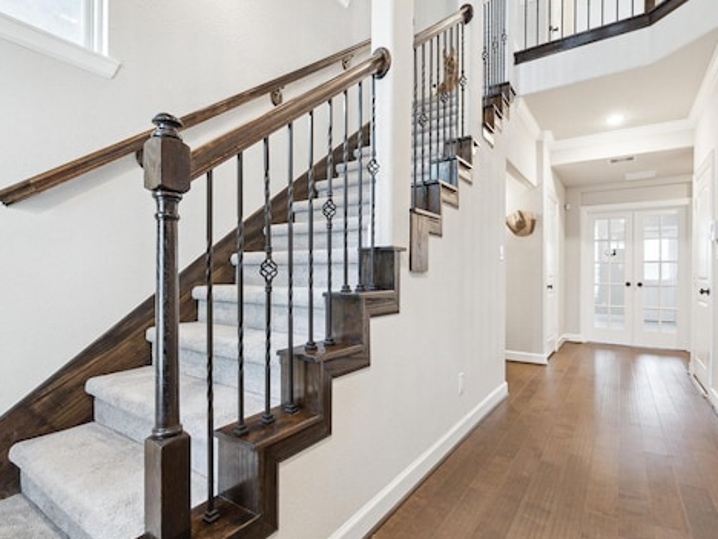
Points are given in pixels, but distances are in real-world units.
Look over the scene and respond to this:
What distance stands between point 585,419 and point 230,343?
2472mm

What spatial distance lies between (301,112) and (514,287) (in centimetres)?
424

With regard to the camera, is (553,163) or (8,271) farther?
(553,163)

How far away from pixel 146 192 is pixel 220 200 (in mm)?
477

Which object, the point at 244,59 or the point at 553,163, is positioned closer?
the point at 244,59

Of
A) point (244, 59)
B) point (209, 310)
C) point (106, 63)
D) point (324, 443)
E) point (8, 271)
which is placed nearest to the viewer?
point (209, 310)

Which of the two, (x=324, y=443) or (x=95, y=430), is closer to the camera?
(x=324, y=443)

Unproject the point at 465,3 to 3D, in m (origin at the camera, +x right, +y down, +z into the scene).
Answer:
(0.67, -1.67, 2.70)

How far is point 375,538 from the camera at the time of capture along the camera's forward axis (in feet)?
5.13

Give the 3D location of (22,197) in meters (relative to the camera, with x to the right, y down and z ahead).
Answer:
(-1.28, -0.27, 1.61)

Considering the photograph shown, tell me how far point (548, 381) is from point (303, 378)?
10.7ft

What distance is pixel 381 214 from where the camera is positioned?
5.85 feet

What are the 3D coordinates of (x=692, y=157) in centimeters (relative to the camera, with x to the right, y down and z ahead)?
(375, -125, 473)

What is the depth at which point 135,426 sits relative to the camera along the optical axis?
1598 mm

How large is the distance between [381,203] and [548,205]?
12.8 ft

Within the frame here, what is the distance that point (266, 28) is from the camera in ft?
9.18

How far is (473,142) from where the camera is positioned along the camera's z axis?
103 inches

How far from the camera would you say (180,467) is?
36.4 inches

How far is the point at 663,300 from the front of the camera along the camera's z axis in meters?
5.68

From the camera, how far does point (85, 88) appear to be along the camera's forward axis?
1866 mm

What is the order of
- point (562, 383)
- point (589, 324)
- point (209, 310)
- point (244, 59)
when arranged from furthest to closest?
point (589, 324) → point (562, 383) → point (244, 59) → point (209, 310)

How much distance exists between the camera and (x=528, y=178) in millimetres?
4541

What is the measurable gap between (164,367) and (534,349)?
457 centimetres
